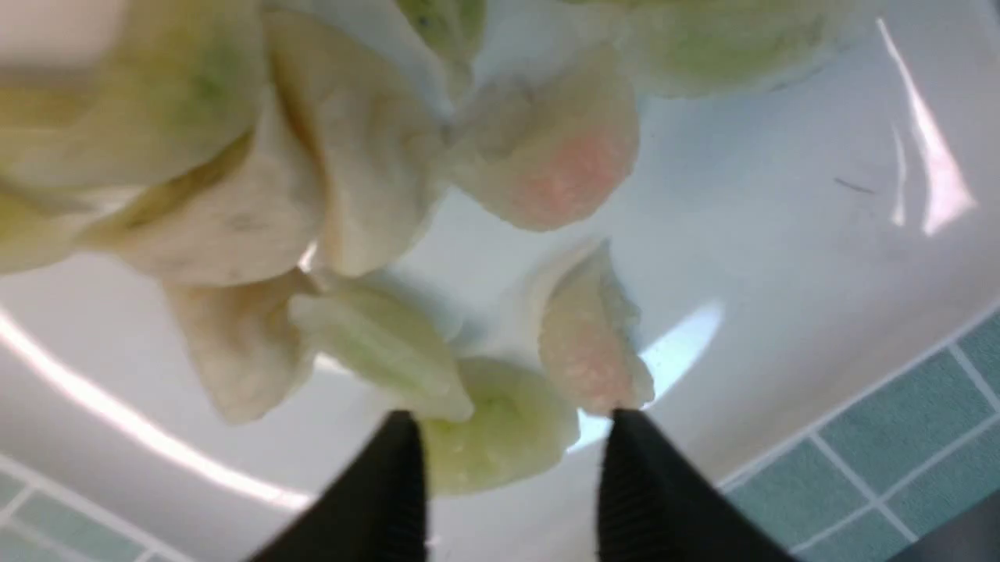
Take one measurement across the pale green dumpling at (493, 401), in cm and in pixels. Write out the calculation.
True size ≈ 3.4 cm
Edges: (486, 356), (508, 484)
Apparent size = √((508 - 486)² + (484 - 356)²) = 130 px
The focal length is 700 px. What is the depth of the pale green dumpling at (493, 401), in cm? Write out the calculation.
Distance = focal length · true size / apparent size = 700 · 3.4 / 130 = 18.3 cm
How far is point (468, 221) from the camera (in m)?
0.154
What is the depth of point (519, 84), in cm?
13.5
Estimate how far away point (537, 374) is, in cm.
17.7
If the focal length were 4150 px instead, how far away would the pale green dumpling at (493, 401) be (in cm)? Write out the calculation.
Distance = focal length · true size / apparent size = 4150 · 3.4 / 130 = 108.5 cm
